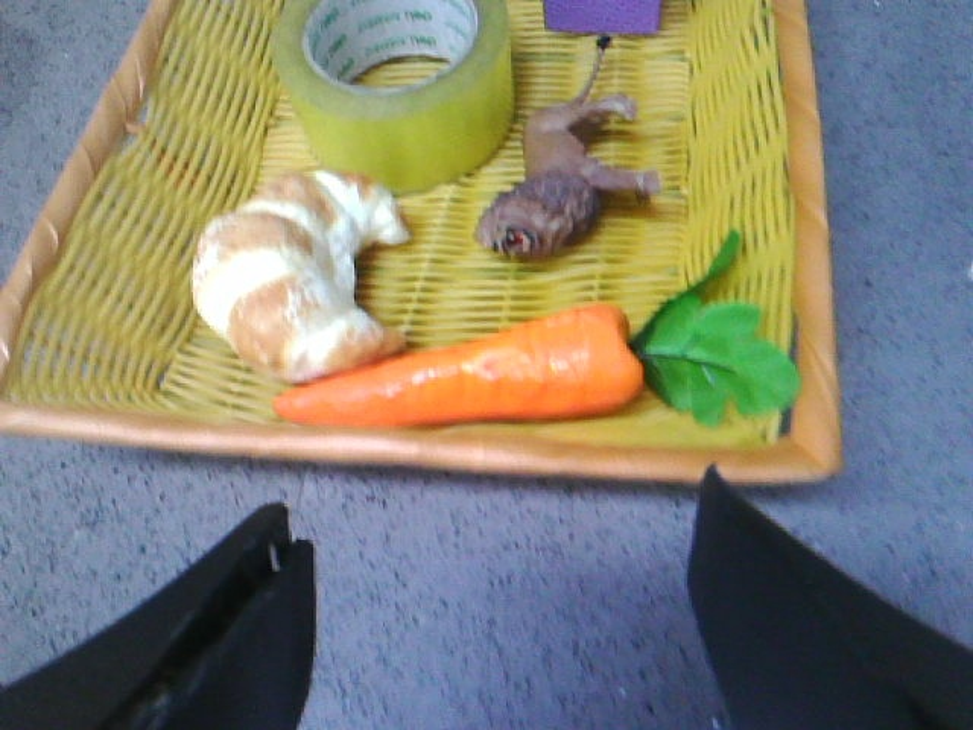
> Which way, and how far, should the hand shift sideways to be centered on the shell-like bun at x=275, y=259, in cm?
left: 8.3cm
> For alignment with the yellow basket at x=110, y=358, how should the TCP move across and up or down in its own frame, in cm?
left: 15.1cm; down: 3.8cm
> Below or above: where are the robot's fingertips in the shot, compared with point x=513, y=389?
below
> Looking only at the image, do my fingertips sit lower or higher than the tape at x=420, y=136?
lower
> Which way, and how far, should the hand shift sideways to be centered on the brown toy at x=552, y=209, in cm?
right: 2.5cm
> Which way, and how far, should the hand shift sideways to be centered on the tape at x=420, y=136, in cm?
left: 3.2cm
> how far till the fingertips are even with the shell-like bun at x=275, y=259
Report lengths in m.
0.182m
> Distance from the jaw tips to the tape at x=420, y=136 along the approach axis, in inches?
9.7in
